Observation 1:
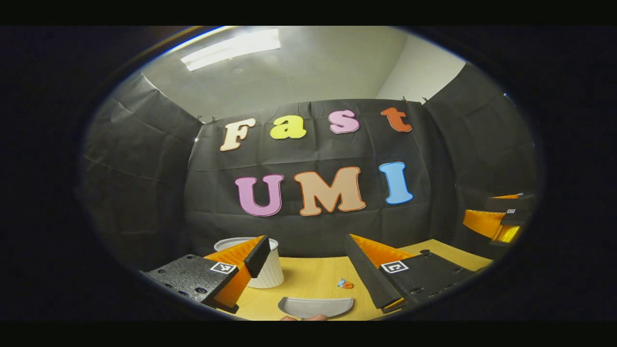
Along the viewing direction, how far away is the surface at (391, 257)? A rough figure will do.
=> Looks like 0.09 metres.
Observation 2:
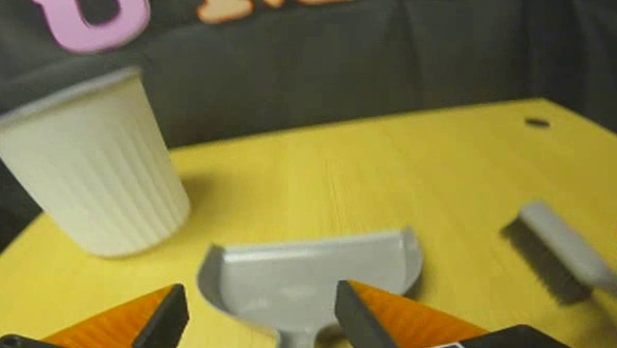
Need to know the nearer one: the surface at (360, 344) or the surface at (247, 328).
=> The closer one is the surface at (360, 344).
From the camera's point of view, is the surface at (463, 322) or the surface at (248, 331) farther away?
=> The surface at (248, 331) is the more distant one.
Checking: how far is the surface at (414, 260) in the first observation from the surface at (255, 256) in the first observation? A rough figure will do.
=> About 0.12 metres.
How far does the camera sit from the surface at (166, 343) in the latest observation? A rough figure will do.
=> The camera is 0.11 metres from the surface at (166, 343) in the latest observation.
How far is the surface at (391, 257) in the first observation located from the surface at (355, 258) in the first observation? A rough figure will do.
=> Roughly 0.04 metres in a straight line.
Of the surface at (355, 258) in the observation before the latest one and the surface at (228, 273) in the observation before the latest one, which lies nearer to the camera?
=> The surface at (228, 273) in the observation before the latest one is closer.
